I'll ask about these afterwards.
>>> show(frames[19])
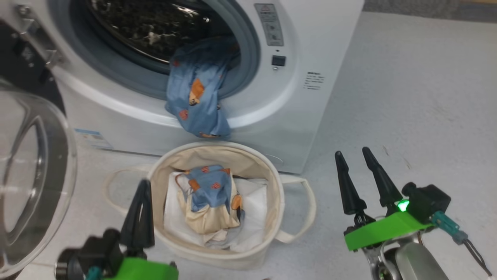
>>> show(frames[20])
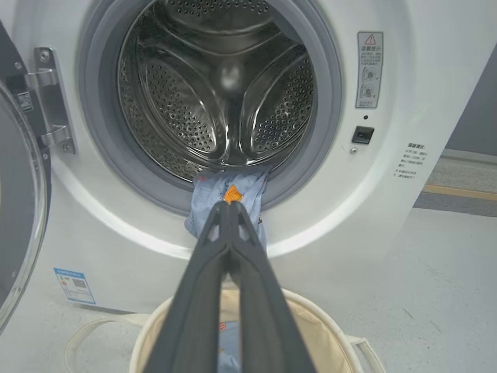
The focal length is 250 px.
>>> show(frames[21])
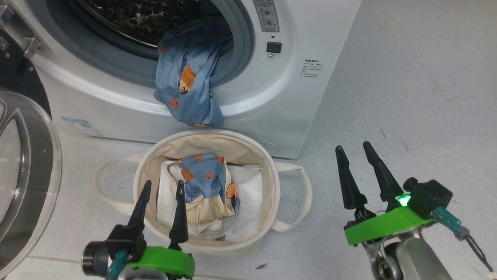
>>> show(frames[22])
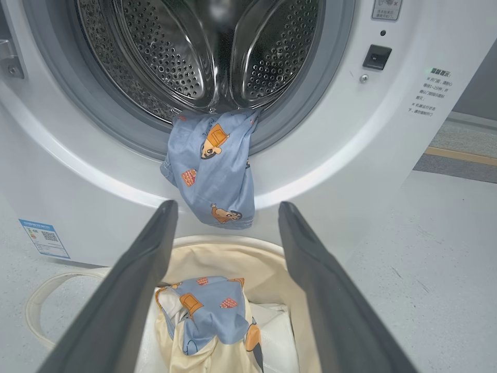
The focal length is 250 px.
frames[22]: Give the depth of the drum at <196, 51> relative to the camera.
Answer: about 21.3 inches
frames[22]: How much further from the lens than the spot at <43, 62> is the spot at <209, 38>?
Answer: about 10.0 inches
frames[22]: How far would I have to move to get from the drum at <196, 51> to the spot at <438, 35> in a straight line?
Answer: about 18.0 inches
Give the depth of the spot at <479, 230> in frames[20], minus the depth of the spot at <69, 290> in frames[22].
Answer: 19.7 inches
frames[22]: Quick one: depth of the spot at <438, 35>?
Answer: about 8.8 inches
